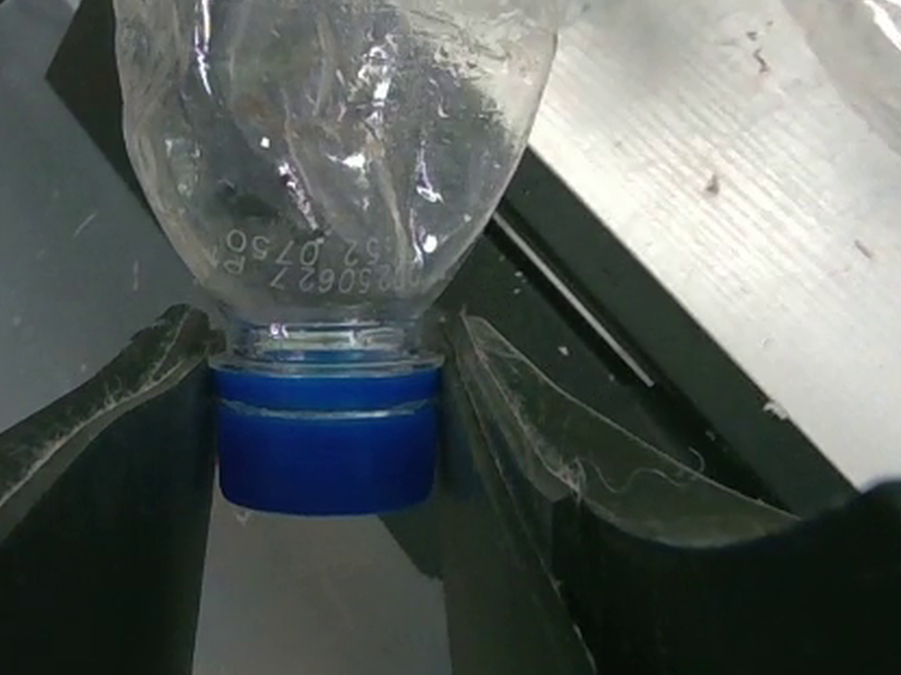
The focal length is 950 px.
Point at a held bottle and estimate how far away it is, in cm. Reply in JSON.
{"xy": [331, 57], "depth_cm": 11.1}
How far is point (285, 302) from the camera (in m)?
0.12
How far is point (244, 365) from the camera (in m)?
0.12
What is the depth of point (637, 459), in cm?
8.5
